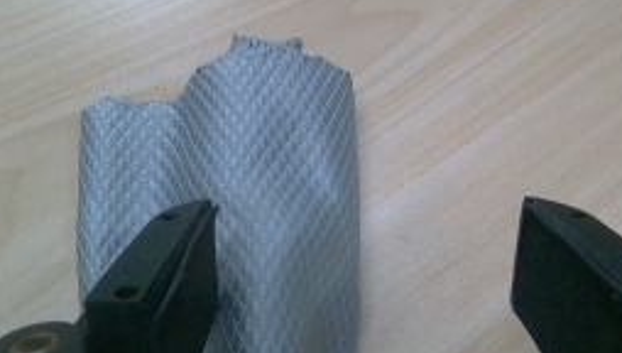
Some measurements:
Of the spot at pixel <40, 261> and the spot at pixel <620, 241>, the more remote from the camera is the spot at pixel <40, 261>.
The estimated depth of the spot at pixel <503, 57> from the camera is 18 cm.
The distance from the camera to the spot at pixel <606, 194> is 15 cm.
